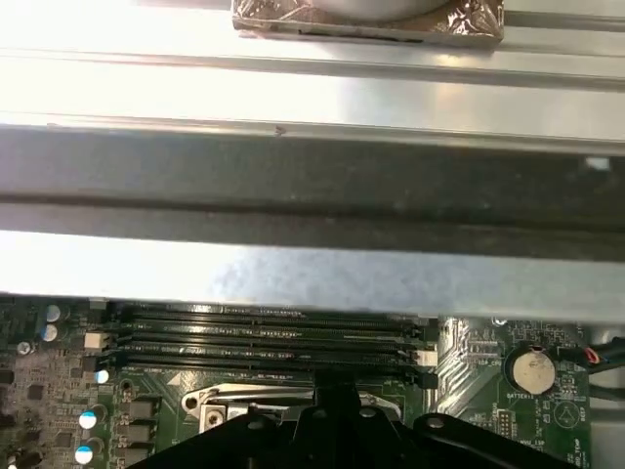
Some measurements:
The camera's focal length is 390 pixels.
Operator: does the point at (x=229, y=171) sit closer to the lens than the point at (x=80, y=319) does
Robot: yep
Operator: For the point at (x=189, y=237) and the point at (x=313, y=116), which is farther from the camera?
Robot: the point at (x=313, y=116)
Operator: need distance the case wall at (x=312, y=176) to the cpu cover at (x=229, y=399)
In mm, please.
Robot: 165 mm
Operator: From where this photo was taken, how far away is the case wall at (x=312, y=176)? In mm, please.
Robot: 42 mm
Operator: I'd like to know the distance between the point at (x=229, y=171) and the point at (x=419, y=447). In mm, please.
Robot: 99 mm
